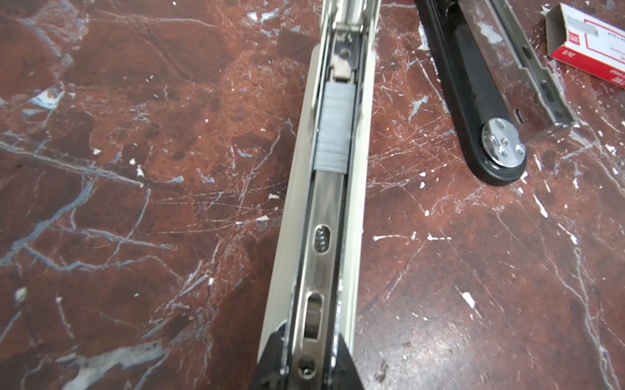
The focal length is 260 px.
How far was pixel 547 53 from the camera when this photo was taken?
0.641 ft

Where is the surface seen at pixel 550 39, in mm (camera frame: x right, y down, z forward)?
(175, -107, 197)

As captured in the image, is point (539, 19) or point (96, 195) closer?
point (96, 195)

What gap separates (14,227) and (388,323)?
0.161m

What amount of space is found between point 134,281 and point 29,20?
0.131 meters

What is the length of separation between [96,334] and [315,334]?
8.8cm

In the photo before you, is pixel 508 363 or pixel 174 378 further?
pixel 508 363

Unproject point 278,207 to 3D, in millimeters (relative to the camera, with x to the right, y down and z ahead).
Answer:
(-16, 6, 125)

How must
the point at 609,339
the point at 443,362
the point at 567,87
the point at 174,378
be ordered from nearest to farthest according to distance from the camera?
the point at 174,378 < the point at 443,362 < the point at 609,339 < the point at 567,87

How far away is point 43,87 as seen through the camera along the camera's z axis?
0.389ft

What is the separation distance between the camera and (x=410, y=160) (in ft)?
0.482

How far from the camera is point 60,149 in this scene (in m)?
0.113

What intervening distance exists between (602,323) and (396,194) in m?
0.131

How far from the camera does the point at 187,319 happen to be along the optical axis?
10.5 cm

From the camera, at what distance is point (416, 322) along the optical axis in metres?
0.123

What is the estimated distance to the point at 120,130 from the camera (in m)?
0.120

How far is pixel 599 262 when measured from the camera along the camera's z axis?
15.4 cm
